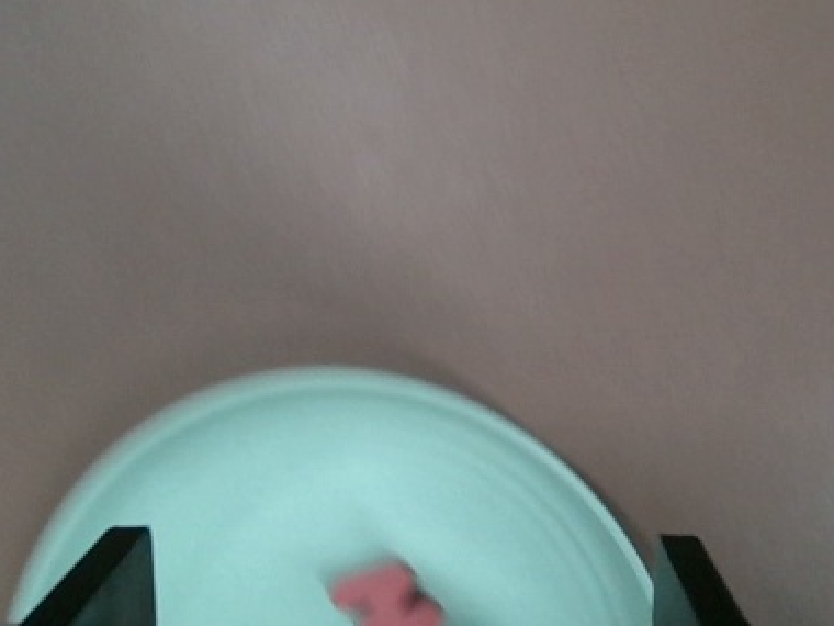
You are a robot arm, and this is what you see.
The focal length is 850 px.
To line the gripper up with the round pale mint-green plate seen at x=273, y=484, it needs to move 4.7 centimetres left.
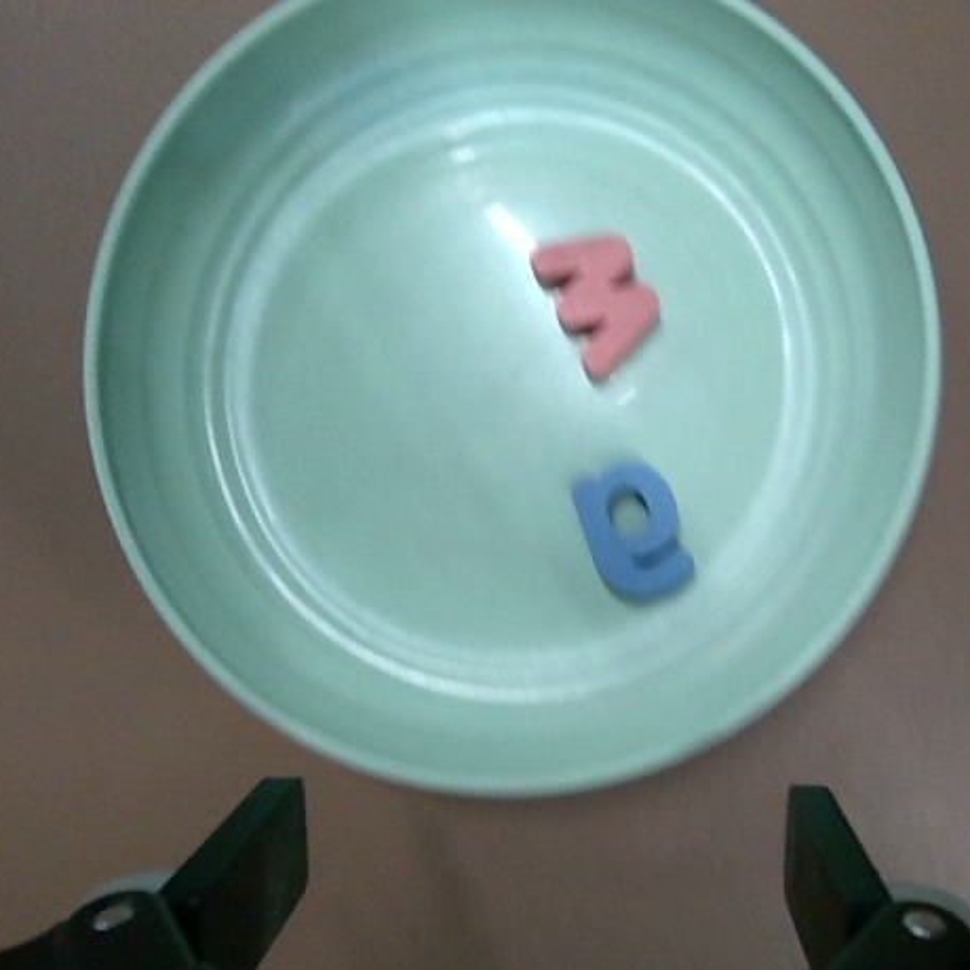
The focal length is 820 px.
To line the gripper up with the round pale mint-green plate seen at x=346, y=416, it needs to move 5.4 centimetres left.
